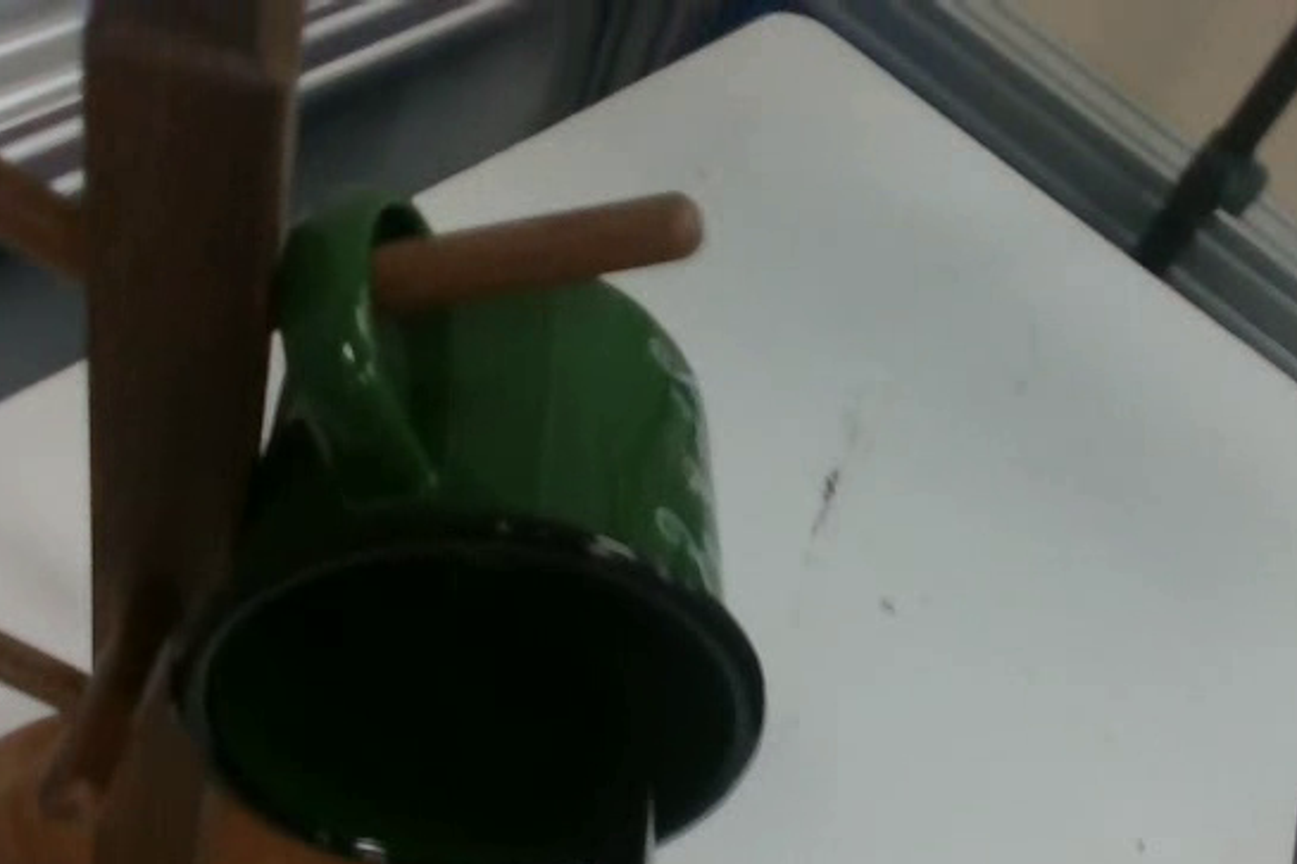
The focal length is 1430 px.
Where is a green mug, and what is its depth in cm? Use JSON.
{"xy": [467, 631], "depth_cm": 27.4}
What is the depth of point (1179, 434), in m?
0.724
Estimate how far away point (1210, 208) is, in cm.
81.7
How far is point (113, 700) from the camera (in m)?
0.215
